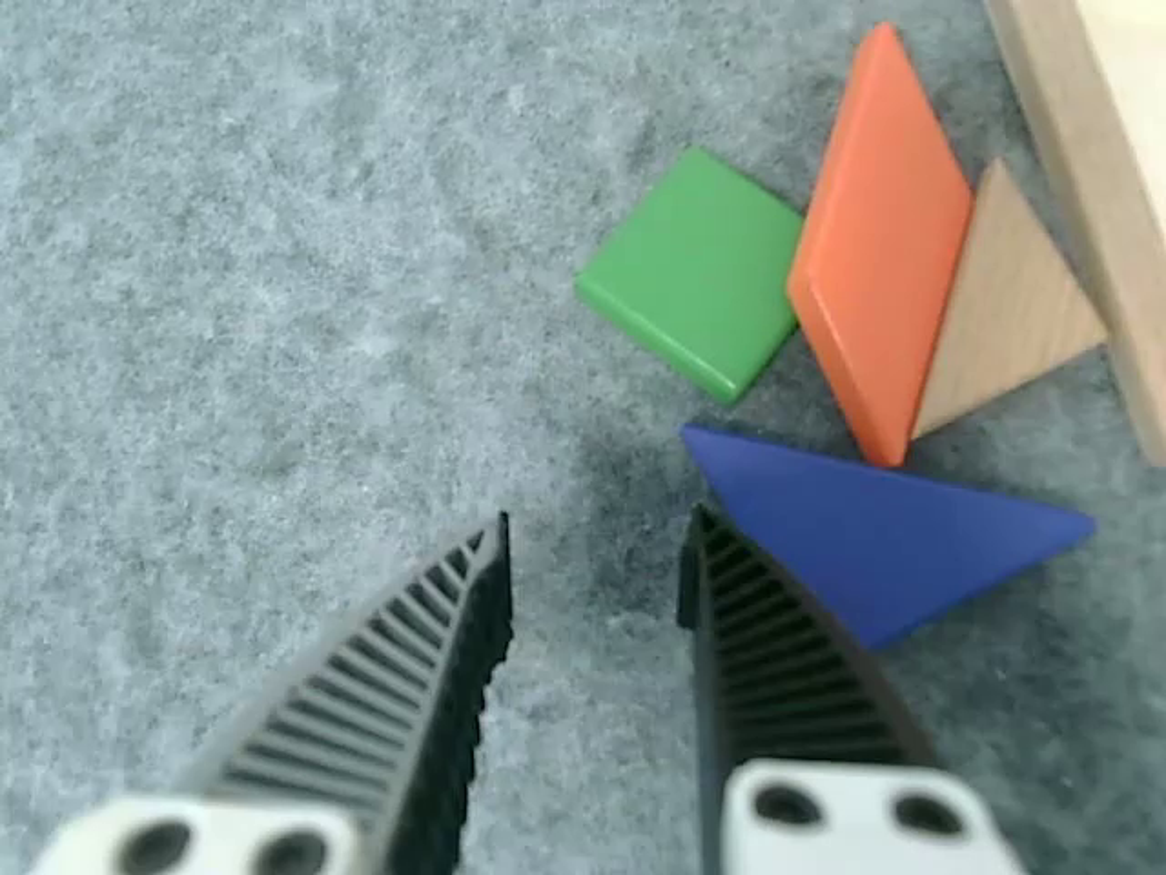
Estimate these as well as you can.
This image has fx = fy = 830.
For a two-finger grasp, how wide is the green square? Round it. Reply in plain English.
Looks like 3 centimetres.
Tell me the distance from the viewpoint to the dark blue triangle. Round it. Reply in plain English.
About 12 centimetres.
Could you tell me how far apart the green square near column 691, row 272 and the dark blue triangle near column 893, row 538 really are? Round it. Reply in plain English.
I'd say 5 centimetres.
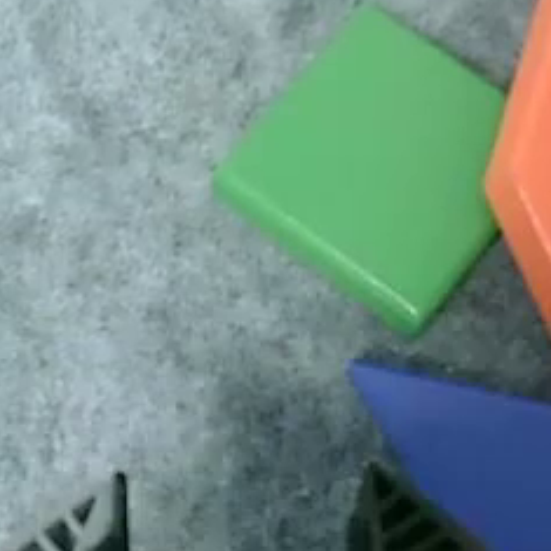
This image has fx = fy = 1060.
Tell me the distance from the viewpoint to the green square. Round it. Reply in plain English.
About 13 centimetres.
